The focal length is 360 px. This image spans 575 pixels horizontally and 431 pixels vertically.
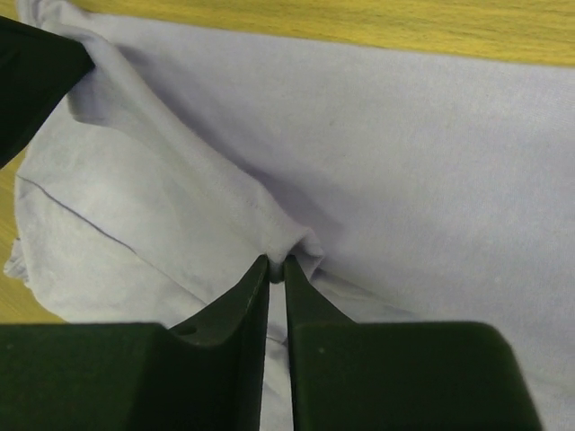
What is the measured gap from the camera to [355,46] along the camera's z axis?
0.503 feet

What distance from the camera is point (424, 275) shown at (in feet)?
0.50

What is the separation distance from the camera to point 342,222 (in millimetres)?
166

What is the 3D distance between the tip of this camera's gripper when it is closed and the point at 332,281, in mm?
37

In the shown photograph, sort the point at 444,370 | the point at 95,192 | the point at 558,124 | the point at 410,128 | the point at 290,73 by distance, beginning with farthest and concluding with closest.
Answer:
the point at 95,192 > the point at 290,73 > the point at 410,128 > the point at 558,124 > the point at 444,370

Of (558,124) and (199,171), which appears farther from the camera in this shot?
(199,171)

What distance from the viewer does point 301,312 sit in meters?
0.09

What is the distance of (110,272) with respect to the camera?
0.25m

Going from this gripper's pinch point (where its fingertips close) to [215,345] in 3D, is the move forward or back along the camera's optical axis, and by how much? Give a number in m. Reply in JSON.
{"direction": "back", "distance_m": 0.091}

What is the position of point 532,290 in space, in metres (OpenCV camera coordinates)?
(0.093, 0.028, 0.134)

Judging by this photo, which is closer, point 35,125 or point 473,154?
point 473,154

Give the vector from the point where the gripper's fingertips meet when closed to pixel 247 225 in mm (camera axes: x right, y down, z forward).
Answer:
(-14, -16, 15)

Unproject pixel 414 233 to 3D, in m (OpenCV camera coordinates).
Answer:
(0.054, 0.006, 0.151)

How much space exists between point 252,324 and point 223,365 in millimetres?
38

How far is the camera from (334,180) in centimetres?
16.5

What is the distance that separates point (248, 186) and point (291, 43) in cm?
7.0

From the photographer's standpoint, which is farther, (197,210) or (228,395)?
(197,210)

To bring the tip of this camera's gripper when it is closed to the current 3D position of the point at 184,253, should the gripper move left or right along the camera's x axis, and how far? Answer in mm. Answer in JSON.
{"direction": "left", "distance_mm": 57}

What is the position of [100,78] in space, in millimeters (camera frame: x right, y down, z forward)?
(-100, -74, 186)

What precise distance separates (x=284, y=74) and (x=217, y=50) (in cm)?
4.3

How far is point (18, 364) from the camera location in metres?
0.03

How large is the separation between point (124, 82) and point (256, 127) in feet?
0.23

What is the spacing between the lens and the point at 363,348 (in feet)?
0.11

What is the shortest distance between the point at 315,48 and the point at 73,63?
0.390 feet

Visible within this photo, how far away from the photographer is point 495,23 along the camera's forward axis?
0.13 metres

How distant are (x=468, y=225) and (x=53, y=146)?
273 mm

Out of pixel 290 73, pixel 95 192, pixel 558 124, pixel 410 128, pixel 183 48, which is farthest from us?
pixel 95 192
